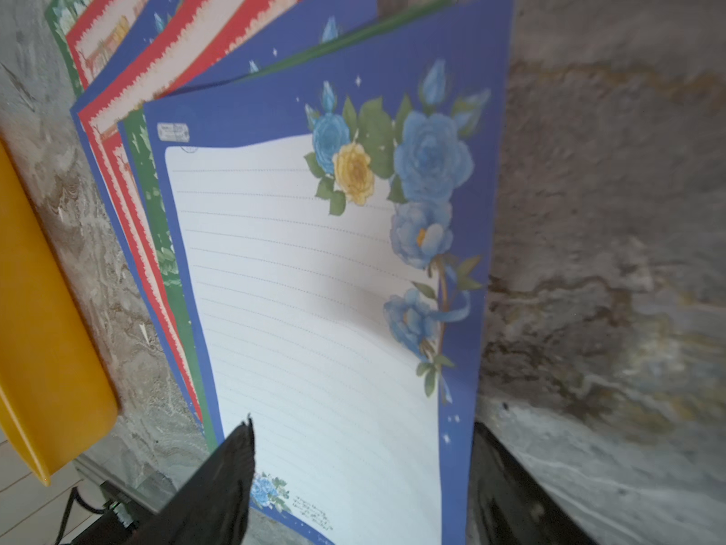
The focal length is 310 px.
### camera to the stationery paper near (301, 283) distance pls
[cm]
I'd say 13.4 cm.

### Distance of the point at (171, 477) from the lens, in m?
0.324 m from the camera.

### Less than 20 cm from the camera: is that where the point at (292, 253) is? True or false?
True.

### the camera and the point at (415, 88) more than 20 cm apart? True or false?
False.

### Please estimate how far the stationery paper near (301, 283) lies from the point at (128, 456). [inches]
Just about 17.0 in.

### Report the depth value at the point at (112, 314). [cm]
The depth is 27.3 cm.

